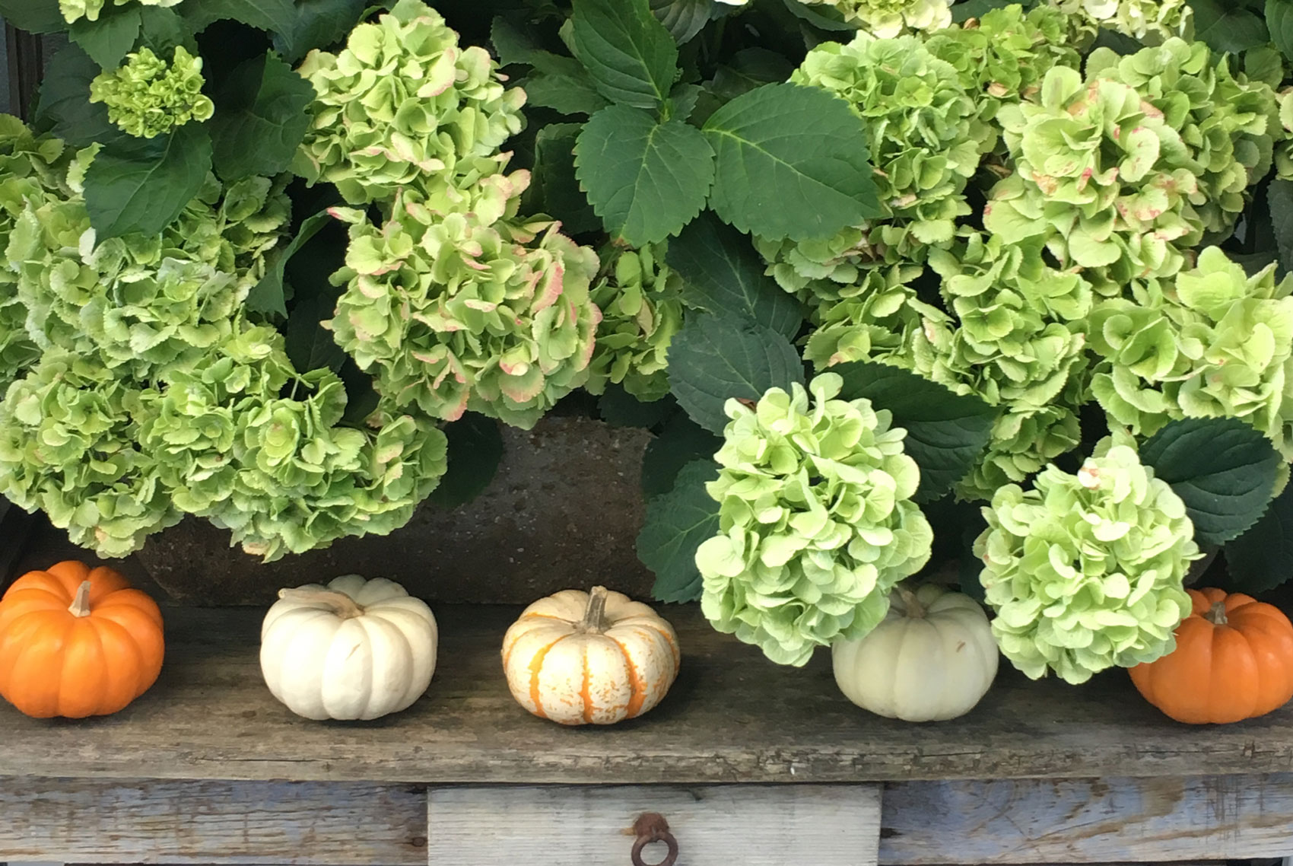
Which object, the concrete planter seen at x=467, y=545 or the green leaf seen at x=790, y=163, has more distance to the camera?
the concrete planter

Please determine how far apart the pumpkin stem seen at x=325, y=598 and the orange and white striped pumpkin seen at x=590, y=657 are. No need to be exact.
15 cm

Say how far the green hydrangea bloom seen at x=284, y=452 is from the concrete planter seen at x=467, y=545. No need to be exact.
18 cm

From the camera, how far is the pumpkin stem seen at x=325, y=598? No need to be exact.
92 cm

